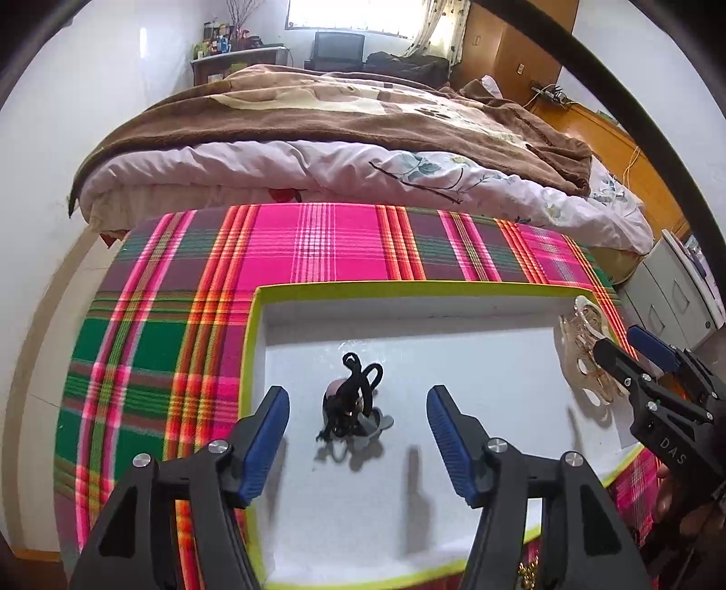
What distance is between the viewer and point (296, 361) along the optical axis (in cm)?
15.8

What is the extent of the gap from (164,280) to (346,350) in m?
0.154

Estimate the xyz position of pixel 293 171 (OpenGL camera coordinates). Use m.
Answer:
(-0.119, 0.262, -0.444)

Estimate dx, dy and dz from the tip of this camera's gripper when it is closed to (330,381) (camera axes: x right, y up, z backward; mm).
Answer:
(-16, -1, -23)

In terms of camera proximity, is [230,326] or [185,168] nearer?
[230,326]

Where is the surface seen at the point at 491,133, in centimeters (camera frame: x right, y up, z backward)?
(50.2, 70.2, -80.8)

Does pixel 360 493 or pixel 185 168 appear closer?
pixel 360 493

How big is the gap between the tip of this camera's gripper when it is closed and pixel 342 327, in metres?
0.051

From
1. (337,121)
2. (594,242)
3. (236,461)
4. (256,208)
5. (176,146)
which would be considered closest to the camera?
(236,461)

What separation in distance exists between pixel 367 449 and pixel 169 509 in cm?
10.1

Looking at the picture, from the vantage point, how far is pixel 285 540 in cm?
10.0

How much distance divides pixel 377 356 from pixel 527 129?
1535 millimetres

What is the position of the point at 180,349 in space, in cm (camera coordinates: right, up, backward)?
(-11.4, -2.0, -15.1)

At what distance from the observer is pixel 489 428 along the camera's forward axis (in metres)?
0.146

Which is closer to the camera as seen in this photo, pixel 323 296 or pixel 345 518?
pixel 345 518

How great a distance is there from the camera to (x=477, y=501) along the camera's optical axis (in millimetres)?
62

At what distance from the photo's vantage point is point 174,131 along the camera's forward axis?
0.393m

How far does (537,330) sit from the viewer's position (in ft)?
0.638

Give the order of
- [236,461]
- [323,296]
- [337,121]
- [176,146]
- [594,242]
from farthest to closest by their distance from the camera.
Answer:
[594,242] → [337,121] → [176,146] → [323,296] → [236,461]

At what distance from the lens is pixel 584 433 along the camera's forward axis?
147mm

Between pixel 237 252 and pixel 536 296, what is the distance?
0.240 metres

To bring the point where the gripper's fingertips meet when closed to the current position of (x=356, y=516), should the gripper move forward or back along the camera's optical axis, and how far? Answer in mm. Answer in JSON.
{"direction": "back", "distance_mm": 18}

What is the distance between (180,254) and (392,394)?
0.199 metres

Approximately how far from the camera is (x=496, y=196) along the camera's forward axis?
0.489 meters

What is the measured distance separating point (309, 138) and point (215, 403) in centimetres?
52.3

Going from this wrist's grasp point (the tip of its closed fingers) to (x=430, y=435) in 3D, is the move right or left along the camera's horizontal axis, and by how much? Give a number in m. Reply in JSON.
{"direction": "right", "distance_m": 0.040}

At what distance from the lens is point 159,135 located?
1.221ft
